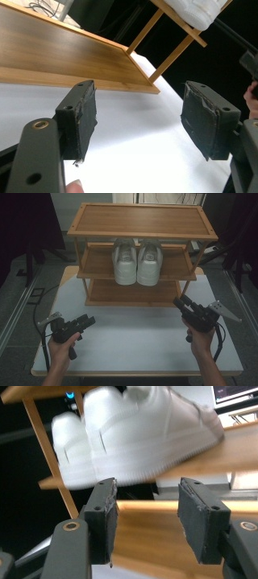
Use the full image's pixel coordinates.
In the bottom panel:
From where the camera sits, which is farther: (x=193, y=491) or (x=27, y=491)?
(x=27, y=491)

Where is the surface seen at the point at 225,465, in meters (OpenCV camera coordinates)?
(0.098, -0.018, 0.196)

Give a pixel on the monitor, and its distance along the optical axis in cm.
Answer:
(255, 386), 140.9 cm

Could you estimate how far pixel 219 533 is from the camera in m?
0.072

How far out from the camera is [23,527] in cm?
123.3

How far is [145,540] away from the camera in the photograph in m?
0.432

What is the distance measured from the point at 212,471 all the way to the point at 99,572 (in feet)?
1.007

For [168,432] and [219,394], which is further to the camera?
[219,394]

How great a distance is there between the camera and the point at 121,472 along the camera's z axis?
0.828ft

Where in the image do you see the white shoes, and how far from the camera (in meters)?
(130, 432), 0.236 meters

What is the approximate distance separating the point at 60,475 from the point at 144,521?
237 mm

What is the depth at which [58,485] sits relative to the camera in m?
0.381

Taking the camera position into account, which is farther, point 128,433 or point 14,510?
point 14,510

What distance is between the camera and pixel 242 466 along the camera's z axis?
183 millimetres

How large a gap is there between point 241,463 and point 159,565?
0.237 meters

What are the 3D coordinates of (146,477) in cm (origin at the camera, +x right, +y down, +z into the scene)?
(2.2, -0.6, 24.4)

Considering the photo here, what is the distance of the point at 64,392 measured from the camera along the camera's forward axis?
1.536 feet

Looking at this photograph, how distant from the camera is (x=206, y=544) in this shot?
2.93 inches

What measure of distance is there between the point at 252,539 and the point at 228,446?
0.745ft
